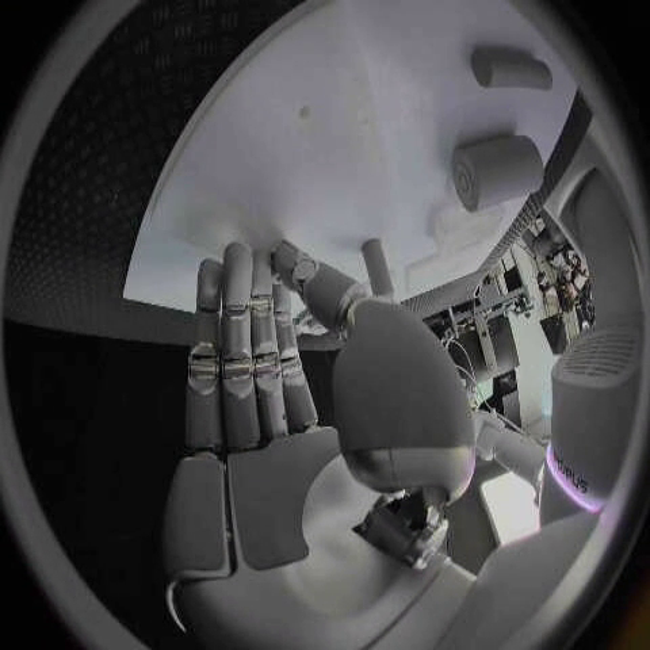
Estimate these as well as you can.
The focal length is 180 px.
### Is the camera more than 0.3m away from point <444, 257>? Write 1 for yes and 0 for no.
0

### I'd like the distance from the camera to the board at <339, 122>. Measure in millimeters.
57mm.

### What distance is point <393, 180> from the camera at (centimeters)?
9.3cm.

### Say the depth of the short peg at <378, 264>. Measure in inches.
4.9in.

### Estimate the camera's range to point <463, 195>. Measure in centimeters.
8.4cm.

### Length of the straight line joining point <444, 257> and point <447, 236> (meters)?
0.055m.

